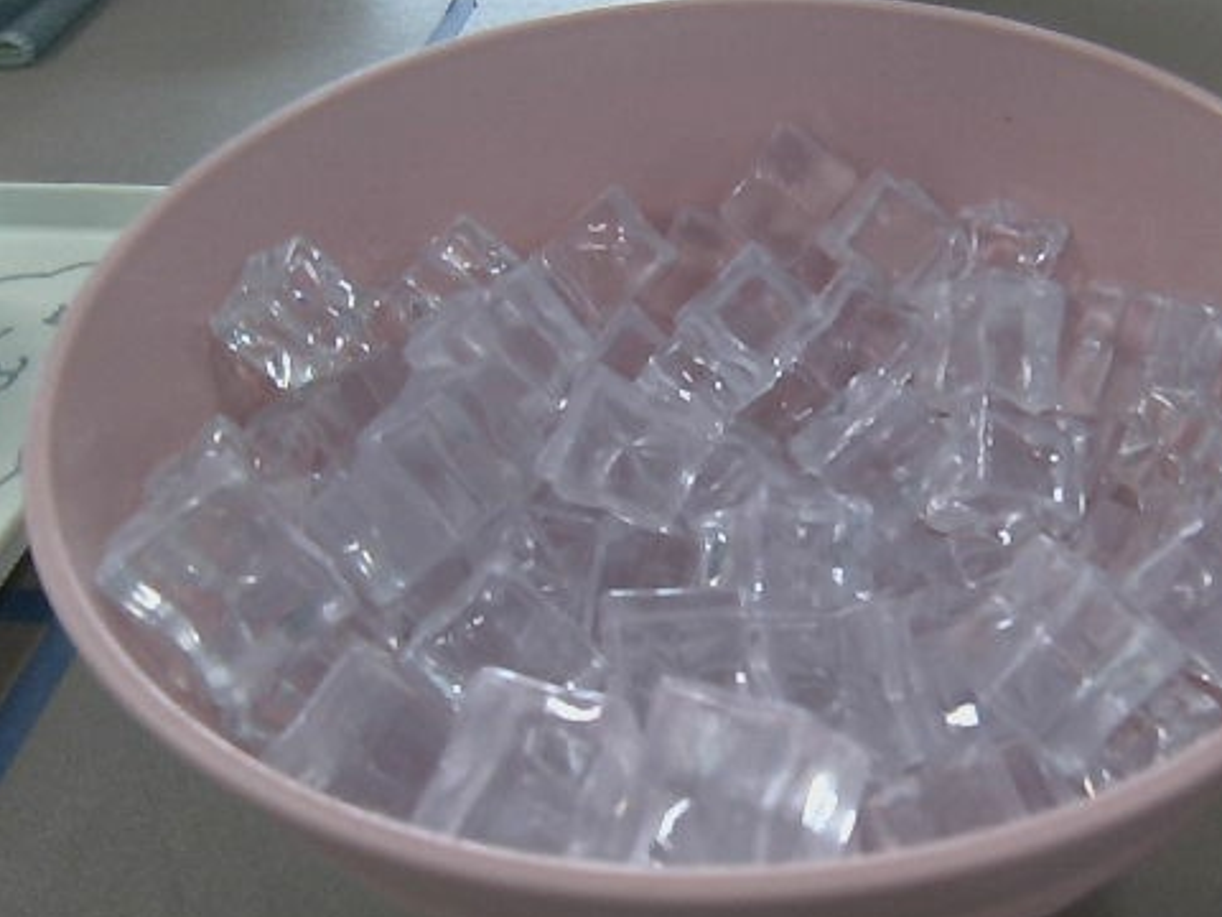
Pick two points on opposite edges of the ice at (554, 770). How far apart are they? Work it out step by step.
True span ≈ 2.3 cm
Endpoints: (448, 745), (634, 790)
Span in pixels = √((634 - 448)² + (790 - 745)²) = 191 px
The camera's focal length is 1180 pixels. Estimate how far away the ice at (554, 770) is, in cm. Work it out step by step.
Distance from the camera = focal length · true span / span in pixels = 1180 · 2.3 / 191 = 14.2 cm
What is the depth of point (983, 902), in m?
0.13
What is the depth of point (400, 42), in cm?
45.5
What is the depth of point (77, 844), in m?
0.23
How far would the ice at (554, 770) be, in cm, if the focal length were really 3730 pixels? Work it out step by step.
Distance from the camera = focal length · true span / span in pixels = 3730 · 2.3 / 191 = 44.9 cm
